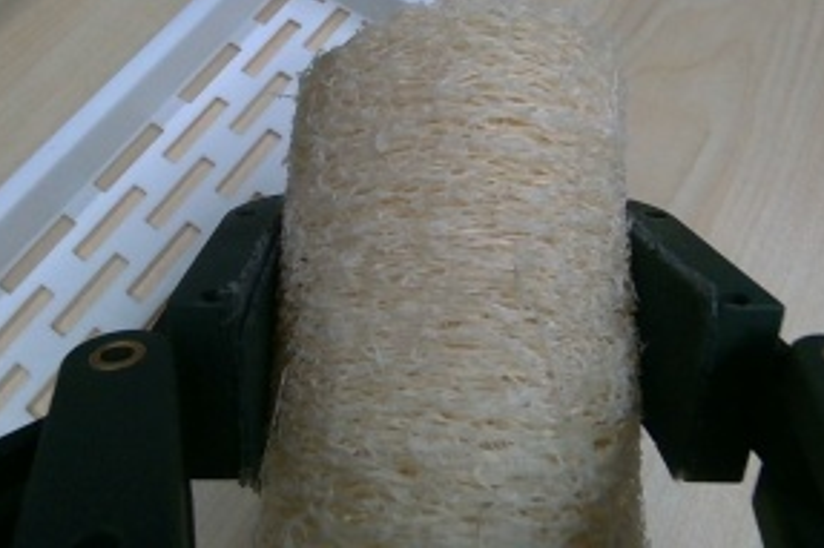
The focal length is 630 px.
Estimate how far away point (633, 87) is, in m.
0.170
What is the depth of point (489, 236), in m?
0.060
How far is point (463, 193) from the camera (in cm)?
6.1
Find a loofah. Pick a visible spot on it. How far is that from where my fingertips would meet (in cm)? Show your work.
Where the fingertips would meet: at (440, 245), depth ≈ 11.4 cm
Loofah: at (452, 440), depth ≈ 5.5 cm
Forward = object depth − fingertip depth = 5.5 − 11.4 = -5.9 cm
Right of the fingertips ≈ -0.4 cm
Down from the fingertips ≈ 1.3 cm
Total distance = √(forward² + right² + down²) = √((-5.9)² + (-0.4)² + 1.3²) = 6.1 cm
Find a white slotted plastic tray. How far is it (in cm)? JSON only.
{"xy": [58, 268], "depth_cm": 14.9}
